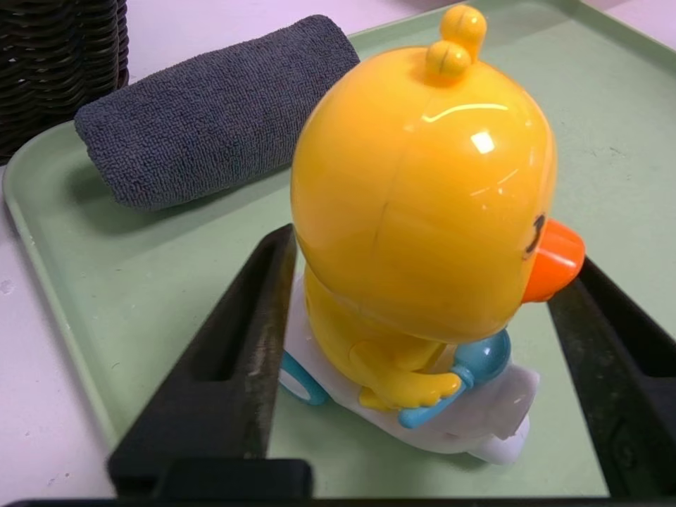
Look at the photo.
The spot at pixel (x=463, y=239) — depth?
A) 0.164 m B) 0.016 m C) 0.076 m D) 0.035 m
C

Quick one: the spot at pixel (x=248, y=93) nearer the lens than the spot at pixel (x=576, y=46)?
A) Yes B) No
A

dist the spot at pixel (x=179, y=44) to the spot at pixel (x=463, y=239)?
A) 1.320 m B) 0.609 m C) 0.281 m D) 2.862 m
C

Out of the spot at pixel (x=39, y=152) and the spot at pixel (x=142, y=177), which is closer in?
A) the spot at pixel (x=142, y=177) B) the spot at pixel (x=39, y=152)
A

